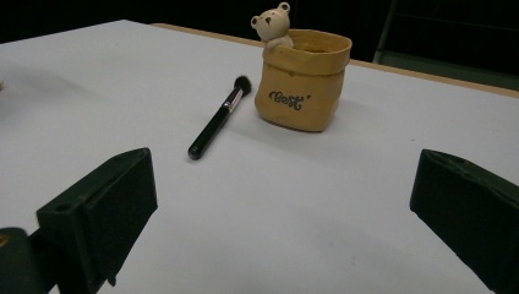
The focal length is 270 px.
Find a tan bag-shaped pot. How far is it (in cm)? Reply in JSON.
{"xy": [298, 94], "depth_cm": 23.2}
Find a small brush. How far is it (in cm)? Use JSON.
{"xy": [201, 143], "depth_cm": 22.4}
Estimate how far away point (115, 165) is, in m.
0.072
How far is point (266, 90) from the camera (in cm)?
25.0
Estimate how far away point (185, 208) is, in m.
0.180
